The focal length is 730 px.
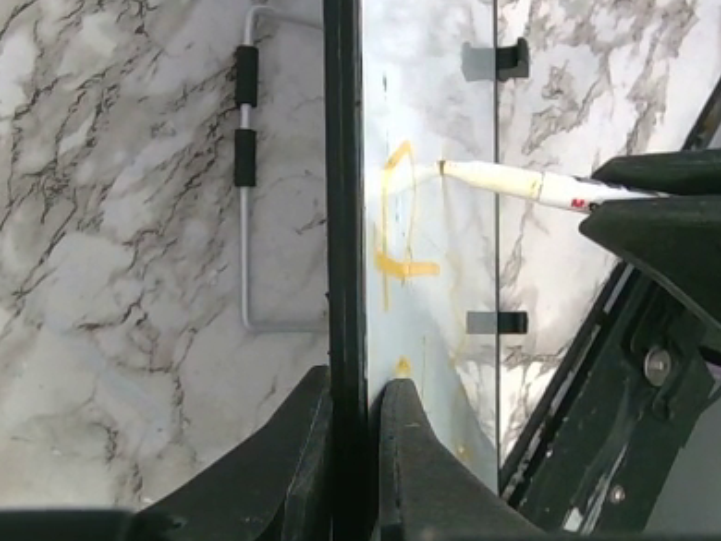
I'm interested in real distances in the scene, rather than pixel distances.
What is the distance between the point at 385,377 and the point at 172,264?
211mm

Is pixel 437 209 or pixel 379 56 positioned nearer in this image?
pixel 379 56

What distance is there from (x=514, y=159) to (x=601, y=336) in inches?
5.61

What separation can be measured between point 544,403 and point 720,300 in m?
0.26

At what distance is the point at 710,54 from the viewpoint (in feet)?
1.88

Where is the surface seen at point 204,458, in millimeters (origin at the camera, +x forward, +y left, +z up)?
(331, 72, -87)

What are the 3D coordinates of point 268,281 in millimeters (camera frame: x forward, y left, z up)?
(351, 44, -6)

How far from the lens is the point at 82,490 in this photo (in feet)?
0.99

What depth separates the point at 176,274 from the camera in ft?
1.07

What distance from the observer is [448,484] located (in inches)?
3.46

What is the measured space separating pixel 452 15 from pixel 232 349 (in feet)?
0.63

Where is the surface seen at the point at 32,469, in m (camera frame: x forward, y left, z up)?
(0.291, 0.132, -0.080)

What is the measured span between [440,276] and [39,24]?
209 millimetres

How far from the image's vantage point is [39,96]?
0.971 feet

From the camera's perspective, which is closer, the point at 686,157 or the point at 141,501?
the point at 686,157

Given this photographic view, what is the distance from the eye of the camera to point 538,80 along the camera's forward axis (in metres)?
0.46

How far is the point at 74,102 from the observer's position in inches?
11.93

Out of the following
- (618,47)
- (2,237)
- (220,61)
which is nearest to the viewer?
(2,237)

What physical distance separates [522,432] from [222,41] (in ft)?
0.94

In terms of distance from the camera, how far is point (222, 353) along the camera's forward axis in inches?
13.28

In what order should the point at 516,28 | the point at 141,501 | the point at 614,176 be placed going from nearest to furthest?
the point at 614,176, the point at 141,501, the point at 516,28

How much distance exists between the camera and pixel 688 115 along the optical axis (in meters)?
0.56
